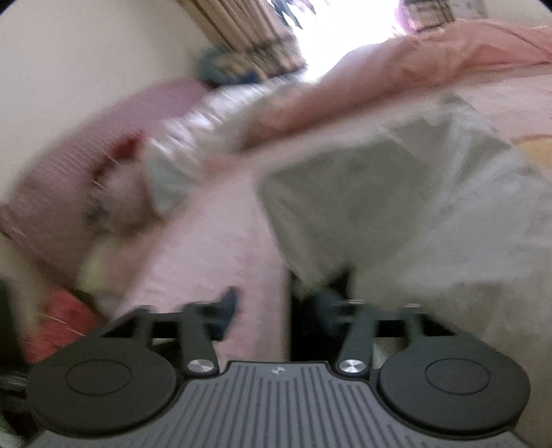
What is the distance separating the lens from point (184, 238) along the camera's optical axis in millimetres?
534

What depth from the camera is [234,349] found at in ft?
0.89

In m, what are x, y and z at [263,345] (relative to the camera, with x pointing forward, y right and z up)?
(0.262, -0.022, -0.123)

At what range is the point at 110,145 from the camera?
1034 millimetres

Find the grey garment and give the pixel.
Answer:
[397, 193]

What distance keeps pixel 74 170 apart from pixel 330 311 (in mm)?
1216

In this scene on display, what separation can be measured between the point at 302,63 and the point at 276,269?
260.2 centimetres

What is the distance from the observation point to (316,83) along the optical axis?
0.70 m

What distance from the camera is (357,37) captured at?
217.9 cm

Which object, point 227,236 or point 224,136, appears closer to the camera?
point 227,236

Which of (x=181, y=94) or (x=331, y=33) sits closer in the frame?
(x=181, y=94)

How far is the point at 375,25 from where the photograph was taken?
2.03 metres

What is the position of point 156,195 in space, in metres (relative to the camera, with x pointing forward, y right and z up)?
(0.770, -0.420, 0.127)

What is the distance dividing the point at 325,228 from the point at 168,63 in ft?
7.77

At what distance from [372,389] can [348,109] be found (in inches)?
31.91

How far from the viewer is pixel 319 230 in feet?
0.71

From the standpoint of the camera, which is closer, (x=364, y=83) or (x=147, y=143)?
(x=364, y=83)

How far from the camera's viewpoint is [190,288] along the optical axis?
0.39 meters
